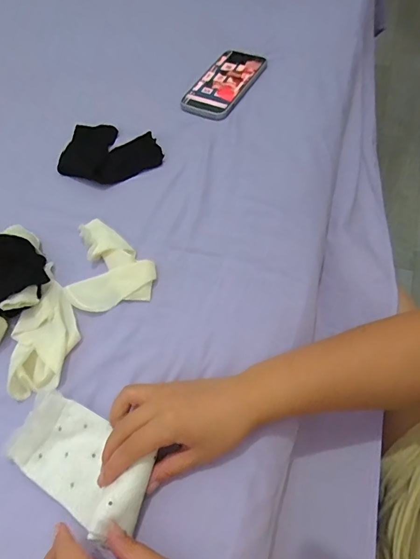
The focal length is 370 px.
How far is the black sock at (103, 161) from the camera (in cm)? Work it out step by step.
Edge pixels: (65, 148), (161, 164)
True span across the view ~ 13.8 cm
Span in pixels = sqrt((161 - 65)**2 + (164 - 148)**2) = 97 px
Depth = focal length * true span / span in pixels = 370 * 13.8 / 97 = 52.6 cm
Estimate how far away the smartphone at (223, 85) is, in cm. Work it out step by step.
Edge pixels: (247, 53), (196, 115)
True span across the view ~ 12.9 cm
Span in pixels = sqrt((247 - 196)**2 + (115 - 53)**2) = 80 px
Depth = focal length * true span / span in pixels = 370 * 12.9 / 80 = 59.7 cm
